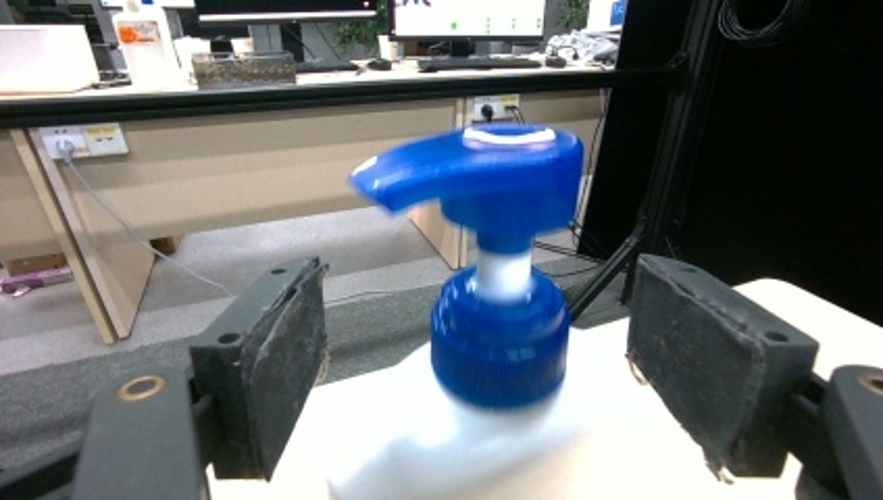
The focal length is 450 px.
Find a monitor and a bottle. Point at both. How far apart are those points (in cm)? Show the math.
Monitor: pixel (455, 21), depth ≈ 165.7 cm
Bottle: pixel (138, 23), depth ≈ 109.9 cm
Offset across the image ≈ 84.3 cm
Depth offset = 165.7 - 109.9 = 55.8 cm
Total distance = √(offset across the image² + depth offset²) = √(84.3² + 55.8²) = 101.1 cm
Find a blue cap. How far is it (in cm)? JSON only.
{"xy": [517, 340], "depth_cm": 10.7}
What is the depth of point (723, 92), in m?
1.191
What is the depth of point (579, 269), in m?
1.764
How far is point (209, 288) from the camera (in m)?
1.699
